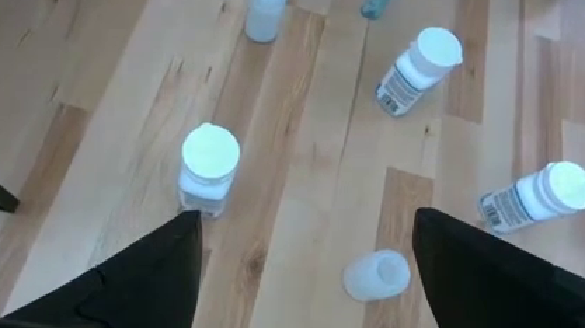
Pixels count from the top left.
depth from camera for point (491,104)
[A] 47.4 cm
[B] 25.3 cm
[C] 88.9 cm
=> [A]
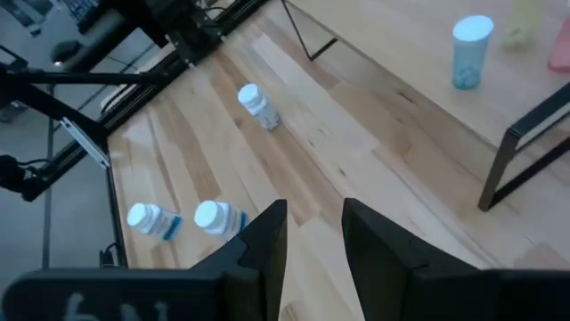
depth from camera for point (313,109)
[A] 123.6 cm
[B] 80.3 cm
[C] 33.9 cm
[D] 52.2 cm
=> [D]
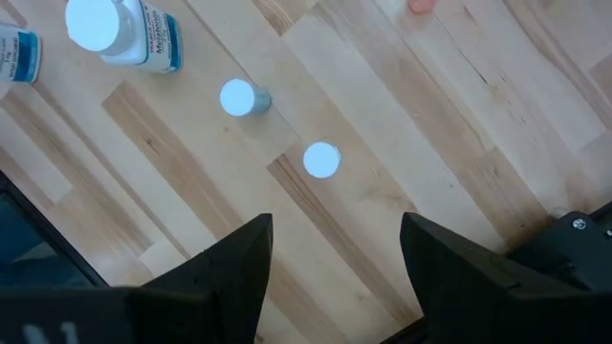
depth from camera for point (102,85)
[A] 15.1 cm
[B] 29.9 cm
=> [B]
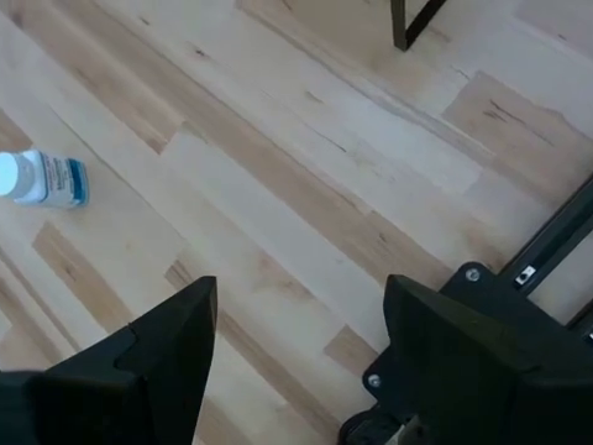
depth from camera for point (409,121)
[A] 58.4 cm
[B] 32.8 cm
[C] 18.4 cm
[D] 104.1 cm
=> [B]
